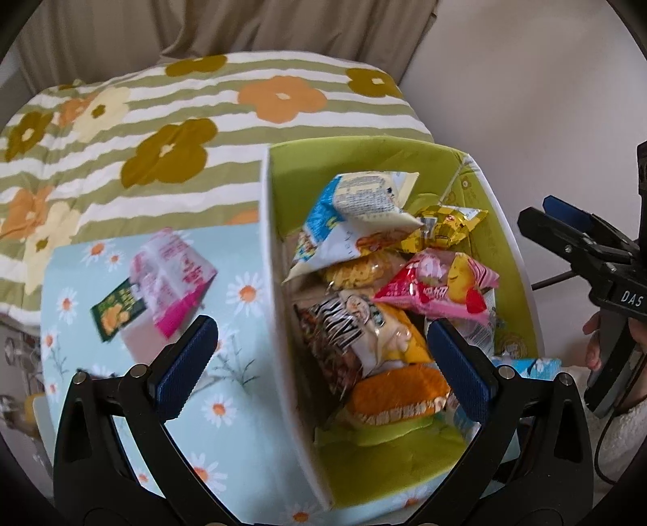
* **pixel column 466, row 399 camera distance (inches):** 3
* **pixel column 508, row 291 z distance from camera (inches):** 9
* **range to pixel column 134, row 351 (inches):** 7
